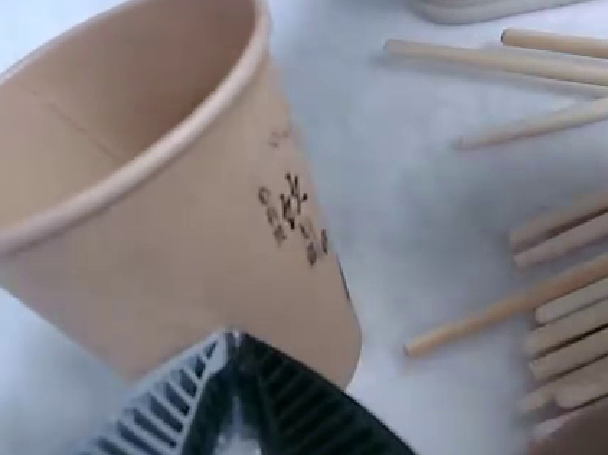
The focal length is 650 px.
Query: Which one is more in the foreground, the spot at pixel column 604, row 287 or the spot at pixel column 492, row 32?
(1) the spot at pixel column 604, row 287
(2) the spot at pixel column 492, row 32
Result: 1
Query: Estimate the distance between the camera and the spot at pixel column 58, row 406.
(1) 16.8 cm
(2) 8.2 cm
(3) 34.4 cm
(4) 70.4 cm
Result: 1
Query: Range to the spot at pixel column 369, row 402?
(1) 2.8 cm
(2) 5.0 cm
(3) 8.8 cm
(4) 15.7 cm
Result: 4
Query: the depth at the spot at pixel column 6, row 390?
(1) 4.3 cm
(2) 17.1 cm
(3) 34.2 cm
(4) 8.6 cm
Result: 2
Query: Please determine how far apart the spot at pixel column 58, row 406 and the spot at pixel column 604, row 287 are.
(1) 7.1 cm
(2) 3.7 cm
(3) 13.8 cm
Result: 3
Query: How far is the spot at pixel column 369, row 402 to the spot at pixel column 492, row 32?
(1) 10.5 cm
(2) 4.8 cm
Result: 1
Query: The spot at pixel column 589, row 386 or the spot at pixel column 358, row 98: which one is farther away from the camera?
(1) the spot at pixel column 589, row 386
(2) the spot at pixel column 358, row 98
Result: 2
